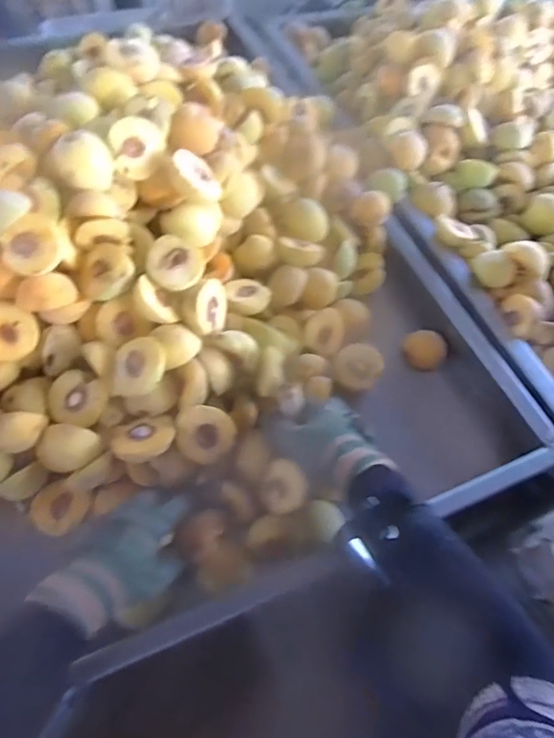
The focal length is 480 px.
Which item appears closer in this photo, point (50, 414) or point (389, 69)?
point (50, 414)

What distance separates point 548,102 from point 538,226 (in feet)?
1.020

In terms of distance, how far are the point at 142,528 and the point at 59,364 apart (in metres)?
0.209

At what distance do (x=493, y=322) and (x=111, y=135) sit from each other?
0.524 metres

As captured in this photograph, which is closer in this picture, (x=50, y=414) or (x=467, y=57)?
(x=50, y=414)

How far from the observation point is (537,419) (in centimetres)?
57.7

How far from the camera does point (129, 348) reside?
0.502 meters

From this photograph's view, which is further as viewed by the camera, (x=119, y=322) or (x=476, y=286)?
(x=476, y=286)

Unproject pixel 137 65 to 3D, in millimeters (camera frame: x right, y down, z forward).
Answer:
(-168, -367, 582)

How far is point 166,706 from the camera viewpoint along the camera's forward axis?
62.0 cm

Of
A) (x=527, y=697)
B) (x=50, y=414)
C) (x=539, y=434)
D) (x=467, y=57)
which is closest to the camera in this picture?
(x=527, y=697)

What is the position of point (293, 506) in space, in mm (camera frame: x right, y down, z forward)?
(16, 140, 490)

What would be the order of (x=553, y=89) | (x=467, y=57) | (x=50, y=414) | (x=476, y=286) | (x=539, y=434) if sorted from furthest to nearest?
(x=553, y=89), (x=467, y=57), (x=476, y=286), (x=539, y=434), (x=50, y=414)

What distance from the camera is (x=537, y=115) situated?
897mm

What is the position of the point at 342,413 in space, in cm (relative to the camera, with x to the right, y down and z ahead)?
(7.0, 4.7, 50.9)

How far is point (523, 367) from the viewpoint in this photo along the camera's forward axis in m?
0.611

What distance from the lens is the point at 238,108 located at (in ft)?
2.244

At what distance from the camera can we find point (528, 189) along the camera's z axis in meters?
0.793

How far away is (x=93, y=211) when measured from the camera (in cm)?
52.5

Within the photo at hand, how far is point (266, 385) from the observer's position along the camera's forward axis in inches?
21.40

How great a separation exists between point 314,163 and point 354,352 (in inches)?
12.73

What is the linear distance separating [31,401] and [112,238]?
0.193m

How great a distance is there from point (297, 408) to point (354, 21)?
3.196ft
